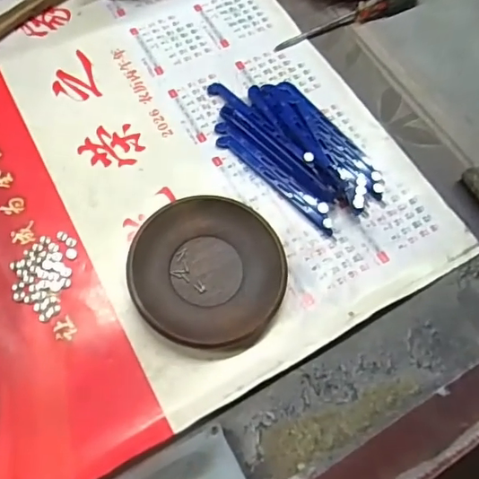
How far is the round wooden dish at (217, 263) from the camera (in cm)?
39.2
